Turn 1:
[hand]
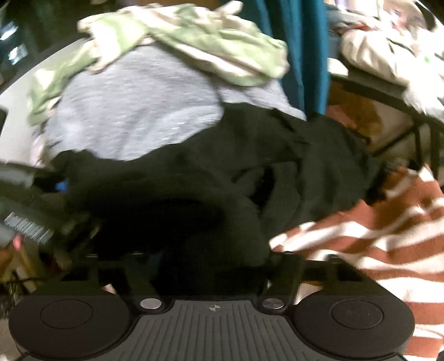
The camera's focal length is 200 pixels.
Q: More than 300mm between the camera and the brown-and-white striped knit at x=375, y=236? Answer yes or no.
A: no
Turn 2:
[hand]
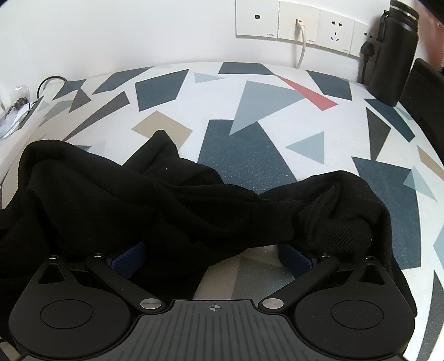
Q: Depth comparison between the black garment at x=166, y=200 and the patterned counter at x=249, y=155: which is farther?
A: the patterned counter
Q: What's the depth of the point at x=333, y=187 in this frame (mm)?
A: 115mm
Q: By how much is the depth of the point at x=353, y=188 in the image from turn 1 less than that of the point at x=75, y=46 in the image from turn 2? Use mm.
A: 167mm
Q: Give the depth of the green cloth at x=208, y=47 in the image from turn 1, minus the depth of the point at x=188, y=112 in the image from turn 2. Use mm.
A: -91mm
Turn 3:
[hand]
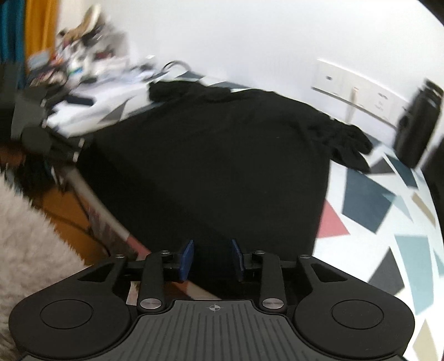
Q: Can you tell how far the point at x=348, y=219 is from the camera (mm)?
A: 235mm
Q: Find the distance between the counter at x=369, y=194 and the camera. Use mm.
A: 276mm
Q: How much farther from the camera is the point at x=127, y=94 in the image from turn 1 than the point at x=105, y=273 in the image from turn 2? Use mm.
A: 122mm
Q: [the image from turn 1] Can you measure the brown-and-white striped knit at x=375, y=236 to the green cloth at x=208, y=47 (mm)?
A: 242mm
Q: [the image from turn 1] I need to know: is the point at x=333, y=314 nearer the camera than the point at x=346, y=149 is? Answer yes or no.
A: yes
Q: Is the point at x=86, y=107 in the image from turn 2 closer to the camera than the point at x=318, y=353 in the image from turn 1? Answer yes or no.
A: no
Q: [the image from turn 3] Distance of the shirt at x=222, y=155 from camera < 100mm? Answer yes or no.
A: no
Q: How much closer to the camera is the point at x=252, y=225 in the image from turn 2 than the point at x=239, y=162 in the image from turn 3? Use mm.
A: 171mm
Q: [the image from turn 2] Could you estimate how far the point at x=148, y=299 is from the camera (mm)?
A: 60mm
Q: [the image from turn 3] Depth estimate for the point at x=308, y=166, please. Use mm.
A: 303mm
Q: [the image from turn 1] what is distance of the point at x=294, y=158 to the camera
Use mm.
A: 185mm
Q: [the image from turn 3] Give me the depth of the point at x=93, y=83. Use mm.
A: 685mm
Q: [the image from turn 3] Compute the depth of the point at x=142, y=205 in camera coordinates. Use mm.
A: 227mm
